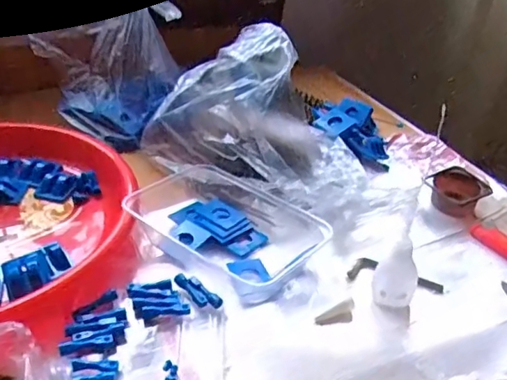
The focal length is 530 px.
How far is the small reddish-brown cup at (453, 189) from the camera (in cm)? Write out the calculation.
Edge pixels: (433, 205), (487, 183)
Physical span: about 5.9 cm
Span in pixels = sqrt((487 - 433)^2 + (205 - 183)^2) = 58 px
Distance = focal length * physical span / span in pixels = 530 * 5.9 / 58 = 53.9 cm
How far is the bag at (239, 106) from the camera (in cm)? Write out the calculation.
Edge pixels: (243, 28), (344, 206)
Physical span: about 21.2 cm
Span in pixels = sqrt((344 - 243)^2 + (206 - 28)^2) = 205 px
Distance = focal length * physical span / span in pixels = 530 * 21.2 / 205 = 54.8 cm
